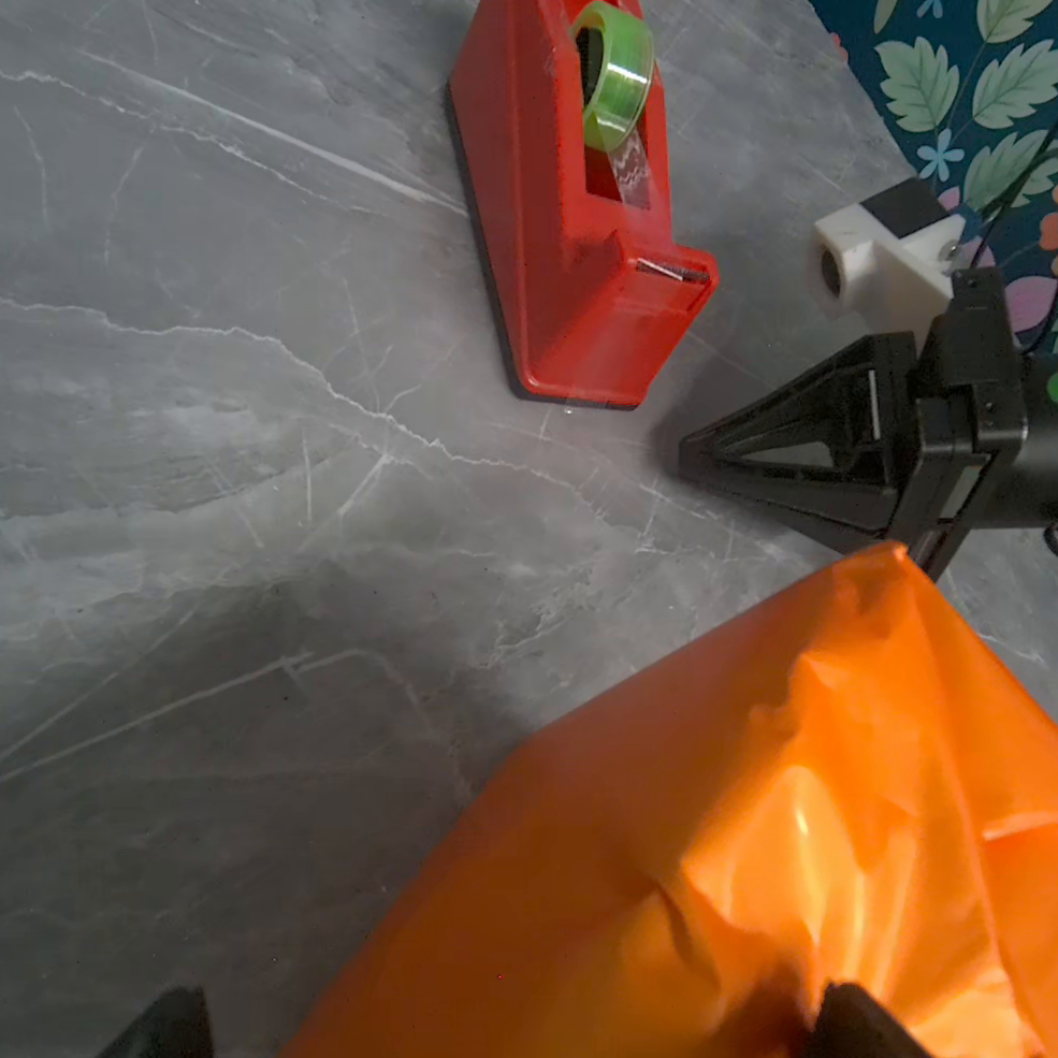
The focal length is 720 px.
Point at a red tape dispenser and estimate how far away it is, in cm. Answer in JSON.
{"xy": [596, 286], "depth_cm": 24.3}
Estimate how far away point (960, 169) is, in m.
0.624
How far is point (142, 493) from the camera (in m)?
0.199
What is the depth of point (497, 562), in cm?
24.3
